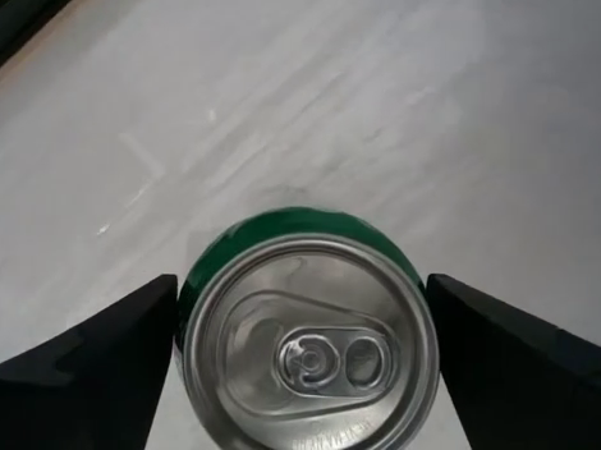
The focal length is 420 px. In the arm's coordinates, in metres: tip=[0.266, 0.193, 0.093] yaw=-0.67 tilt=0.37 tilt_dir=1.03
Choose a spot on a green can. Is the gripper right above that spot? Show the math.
Green can: at (311, 335)
Spot straight below the gripper: (282, 295)
Offset right in the image ≈ 0.006 m
Offset up in the image ≈ -0.006 m
Image right, in the arm's axes = (cos(yaw), sin(yaw)) = (cos(-0.67), sin(-0.67)) = (0.784, -0.621)
Image up, in the arm's axes = (-sin(yaw), cos(yaw)) = (0.621, 0.784)
Move = offset right × image right + offset up × image up = 0.006 × (0.784, -0.621) + (-0.006) × (0.621, 0.784) = (0.001, -0.008) m
Target = tip + move = (0.266, 0.193) + (0.001, -0.008) = (0.267, 0.185) m
Distance to move = √(0.001² + (-0.008)²) = 0.008 m
Lined up (within 0.02 m)? 0.008 < 0.02, so yes
